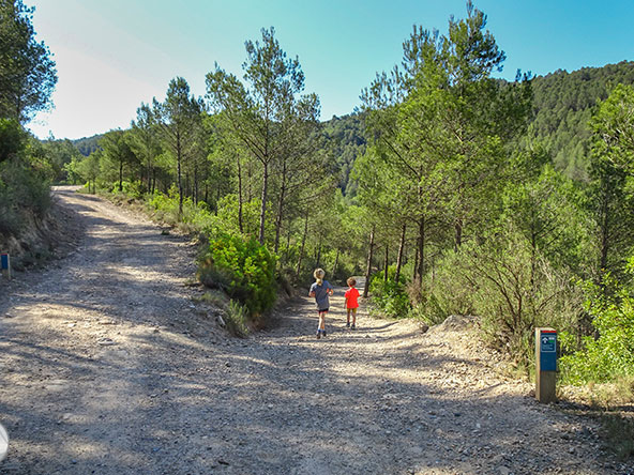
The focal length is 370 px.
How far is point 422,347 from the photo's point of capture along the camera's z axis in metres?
7.79

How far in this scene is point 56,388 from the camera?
14.6ft

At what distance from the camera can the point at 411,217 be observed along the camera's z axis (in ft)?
44.6

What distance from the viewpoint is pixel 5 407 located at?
3.89 meters

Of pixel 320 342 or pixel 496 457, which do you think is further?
pixel 320 342

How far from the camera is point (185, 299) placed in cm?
943

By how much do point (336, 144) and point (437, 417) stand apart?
15358mm

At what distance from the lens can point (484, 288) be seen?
6.73 m

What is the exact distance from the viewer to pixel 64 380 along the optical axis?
472 cm

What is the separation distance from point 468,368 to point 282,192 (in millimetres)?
14053

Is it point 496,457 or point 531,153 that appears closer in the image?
point 496,457

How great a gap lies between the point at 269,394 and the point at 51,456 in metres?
2.63

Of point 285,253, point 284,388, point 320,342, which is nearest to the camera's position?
point 284,388

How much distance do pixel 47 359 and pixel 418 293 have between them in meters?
11.0

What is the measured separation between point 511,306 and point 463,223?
589cm

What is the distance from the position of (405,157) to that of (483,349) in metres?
8.14

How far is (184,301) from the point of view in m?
9.27

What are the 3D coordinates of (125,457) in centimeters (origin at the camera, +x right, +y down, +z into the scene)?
(-175, 200, 331)

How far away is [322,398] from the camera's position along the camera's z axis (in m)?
5.18

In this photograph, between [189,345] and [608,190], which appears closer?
[189,345]

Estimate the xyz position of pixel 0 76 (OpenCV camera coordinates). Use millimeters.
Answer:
(-11966, -6097, 13528)

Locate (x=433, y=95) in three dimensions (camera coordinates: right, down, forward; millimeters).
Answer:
(3479, -4275, 11240)

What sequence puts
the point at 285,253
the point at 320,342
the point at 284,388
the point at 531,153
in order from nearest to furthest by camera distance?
the point at 284,388
the point at 320,342
the point at 531,153
the point at 285,253
